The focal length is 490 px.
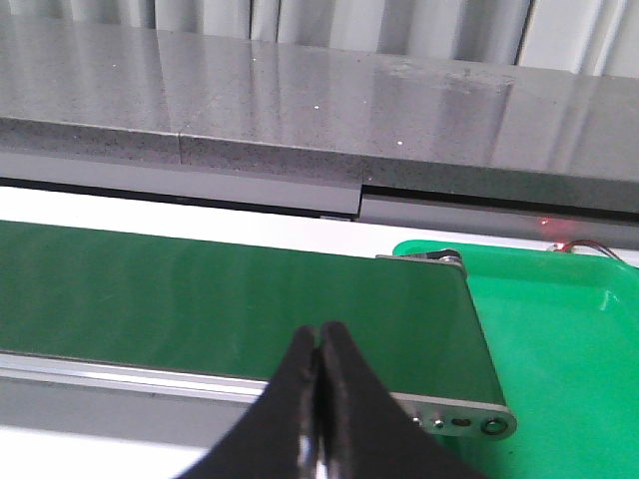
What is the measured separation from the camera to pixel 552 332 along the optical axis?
18.34 inches

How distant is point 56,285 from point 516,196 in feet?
1.573

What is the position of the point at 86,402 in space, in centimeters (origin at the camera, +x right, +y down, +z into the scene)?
(-15.2, 11.5, 32.7)

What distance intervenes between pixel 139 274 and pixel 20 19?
929mm

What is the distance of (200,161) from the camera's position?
1.905ft

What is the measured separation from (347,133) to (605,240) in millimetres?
341

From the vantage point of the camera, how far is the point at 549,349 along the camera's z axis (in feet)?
1.462

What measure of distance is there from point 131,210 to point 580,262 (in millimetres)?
510

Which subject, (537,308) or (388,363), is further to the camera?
(537,308)

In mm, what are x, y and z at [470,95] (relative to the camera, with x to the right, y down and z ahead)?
(259, -222, 827)

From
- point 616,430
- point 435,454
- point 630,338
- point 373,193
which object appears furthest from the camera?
point 373,193

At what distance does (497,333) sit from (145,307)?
312mm

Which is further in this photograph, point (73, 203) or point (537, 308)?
point (73, 203)

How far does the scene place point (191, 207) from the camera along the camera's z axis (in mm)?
614

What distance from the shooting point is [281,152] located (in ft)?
1.866

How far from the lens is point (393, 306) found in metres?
0.374

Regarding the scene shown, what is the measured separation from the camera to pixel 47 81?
693 mm

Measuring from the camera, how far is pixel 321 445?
0.096m

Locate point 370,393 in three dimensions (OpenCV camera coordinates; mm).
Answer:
(9, 28, 82)

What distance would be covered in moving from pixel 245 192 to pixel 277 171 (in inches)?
2.14

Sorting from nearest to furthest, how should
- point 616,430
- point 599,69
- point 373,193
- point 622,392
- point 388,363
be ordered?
point 388,363 < point 616,430 < point 622,392 < point 373,193 < point 599,69

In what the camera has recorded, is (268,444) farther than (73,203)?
No

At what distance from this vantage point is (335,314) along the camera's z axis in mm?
361
